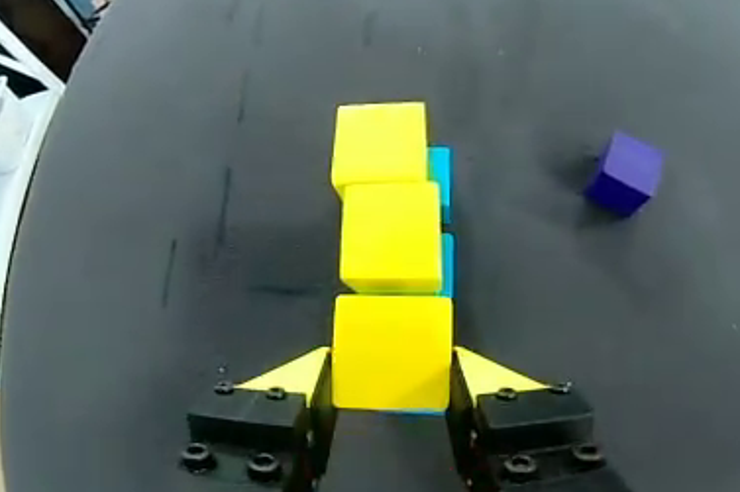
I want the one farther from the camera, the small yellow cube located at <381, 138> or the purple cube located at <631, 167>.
The purple cube.
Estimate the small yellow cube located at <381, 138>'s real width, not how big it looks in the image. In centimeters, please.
3.1 cm.
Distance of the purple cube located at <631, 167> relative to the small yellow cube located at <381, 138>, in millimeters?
134 mm.
